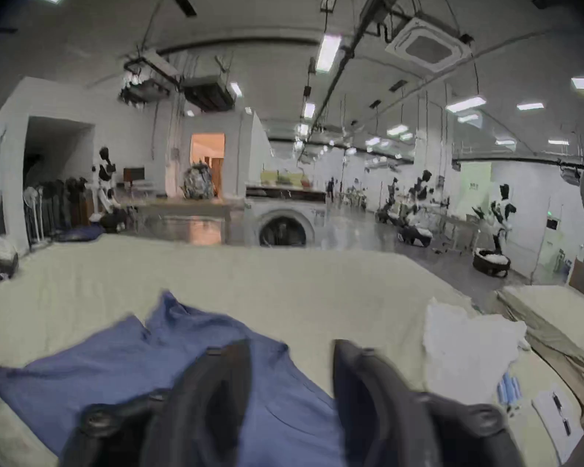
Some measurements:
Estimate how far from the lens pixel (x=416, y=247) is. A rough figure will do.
147 in from the camera.
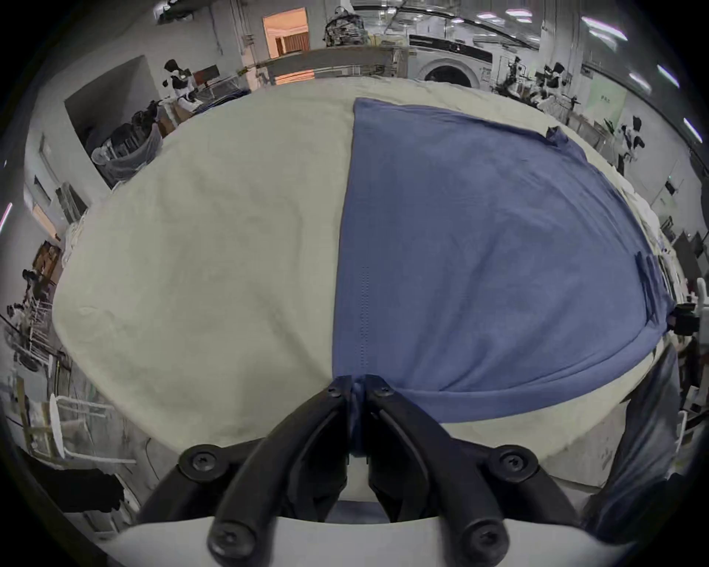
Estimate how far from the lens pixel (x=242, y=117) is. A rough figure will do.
13 in from the camera.
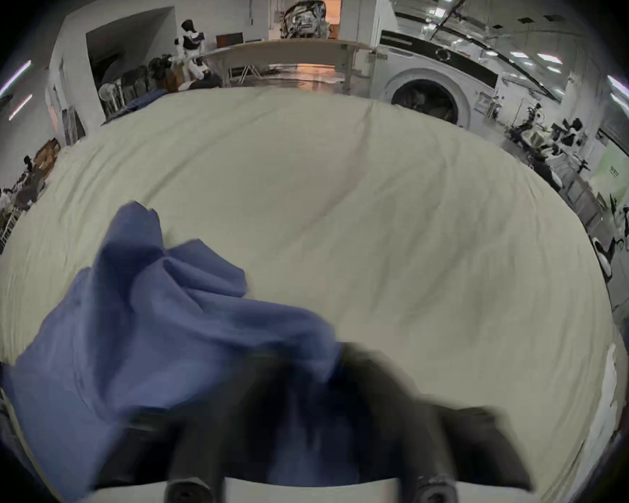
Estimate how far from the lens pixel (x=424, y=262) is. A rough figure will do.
5 in from the camera.
